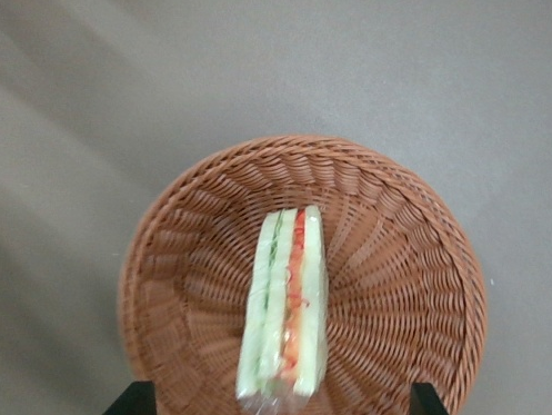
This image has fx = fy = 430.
(1) To get to the basket @ (415, 313), must the sandwich move right or left in the picture?
Solution: Right.
(2) Is the sandwich narrow enough for gripper fingers that max out at 100 mm?
Solution: Yep.
